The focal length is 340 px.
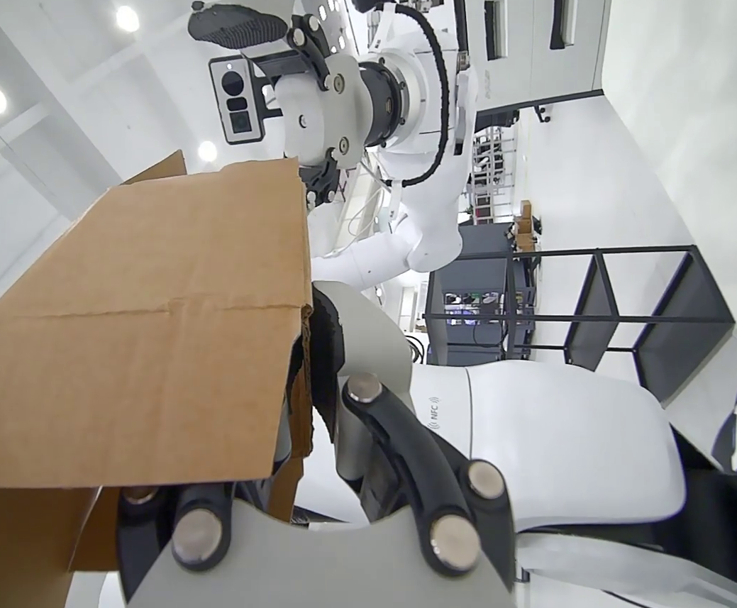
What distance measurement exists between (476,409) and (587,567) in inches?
6.94

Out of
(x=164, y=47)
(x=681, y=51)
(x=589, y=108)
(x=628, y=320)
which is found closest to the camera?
(x=681, y=51)

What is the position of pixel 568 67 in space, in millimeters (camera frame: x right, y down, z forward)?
(445, -527, 771)

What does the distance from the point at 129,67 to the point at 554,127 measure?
505.3cm

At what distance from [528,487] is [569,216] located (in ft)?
12.300

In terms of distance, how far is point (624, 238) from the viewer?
2.236 m

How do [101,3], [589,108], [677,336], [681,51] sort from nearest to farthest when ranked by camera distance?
[681,51] < [677,336] < [589,108] < [101,3]

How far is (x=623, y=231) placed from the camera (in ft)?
7.391

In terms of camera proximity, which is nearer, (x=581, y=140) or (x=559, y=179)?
(x=581, y=140)

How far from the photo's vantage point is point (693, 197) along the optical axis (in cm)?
33.0

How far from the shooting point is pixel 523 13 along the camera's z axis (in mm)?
700

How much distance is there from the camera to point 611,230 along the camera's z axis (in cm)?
244.3

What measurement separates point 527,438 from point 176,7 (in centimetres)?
630.8

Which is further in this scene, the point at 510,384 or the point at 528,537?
the point at 510,384

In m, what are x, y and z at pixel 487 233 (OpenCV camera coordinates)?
(1.821, -1.086, 5.510)

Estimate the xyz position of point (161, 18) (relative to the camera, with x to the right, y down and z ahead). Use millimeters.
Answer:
(-2701, -3756, 4051)

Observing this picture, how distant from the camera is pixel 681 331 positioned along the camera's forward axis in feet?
5.085

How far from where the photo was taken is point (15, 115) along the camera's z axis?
302.3 centimetres

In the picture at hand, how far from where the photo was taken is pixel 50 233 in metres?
3.422

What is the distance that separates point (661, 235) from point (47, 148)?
544.7 centimetres

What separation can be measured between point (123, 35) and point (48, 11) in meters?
0.813

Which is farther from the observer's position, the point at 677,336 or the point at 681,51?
the point at 677,336

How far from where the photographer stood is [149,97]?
4031 mm
